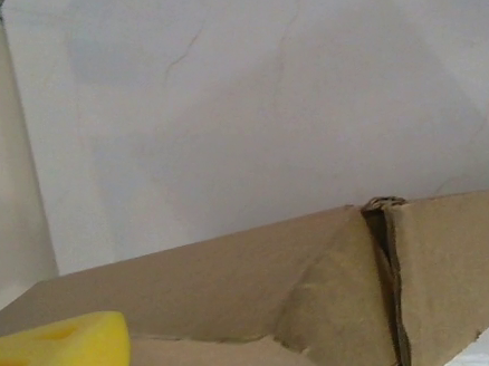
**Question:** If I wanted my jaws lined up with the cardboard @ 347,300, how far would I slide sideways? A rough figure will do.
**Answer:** Approximately 1 cm right.

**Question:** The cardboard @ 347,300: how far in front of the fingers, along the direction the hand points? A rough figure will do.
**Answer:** Roughly 2 cm ahead of the tips.

